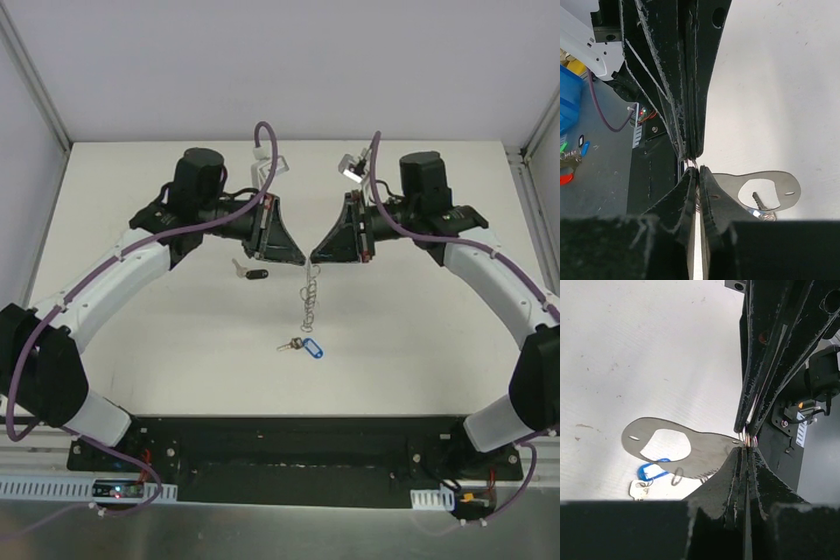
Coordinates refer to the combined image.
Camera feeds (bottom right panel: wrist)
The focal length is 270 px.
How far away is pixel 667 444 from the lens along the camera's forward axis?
0.40 meters

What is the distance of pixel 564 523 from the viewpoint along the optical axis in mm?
35

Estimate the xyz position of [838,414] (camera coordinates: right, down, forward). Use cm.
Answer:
(36.7, -1.4, 67.8)

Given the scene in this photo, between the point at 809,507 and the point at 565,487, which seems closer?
the point at 809,507

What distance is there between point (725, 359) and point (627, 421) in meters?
0.21

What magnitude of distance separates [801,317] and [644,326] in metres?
0.34

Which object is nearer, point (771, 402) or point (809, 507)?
point (809, 507)

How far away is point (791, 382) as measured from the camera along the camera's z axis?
0.54m

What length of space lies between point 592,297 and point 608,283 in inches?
1.35

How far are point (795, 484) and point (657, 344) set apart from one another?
36.9 cm

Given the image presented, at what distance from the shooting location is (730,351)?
505mm

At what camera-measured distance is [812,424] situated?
608 mm

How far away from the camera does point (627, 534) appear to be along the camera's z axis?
33mm

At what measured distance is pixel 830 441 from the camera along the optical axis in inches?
24.99

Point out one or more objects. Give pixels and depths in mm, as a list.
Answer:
- blue tag (650, 470): 382 mm

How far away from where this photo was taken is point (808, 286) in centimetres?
11.1

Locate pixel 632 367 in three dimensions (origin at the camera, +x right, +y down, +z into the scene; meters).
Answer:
(-0.090, -0.072, 0.399)

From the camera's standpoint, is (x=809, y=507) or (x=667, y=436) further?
(x=667, y=436)
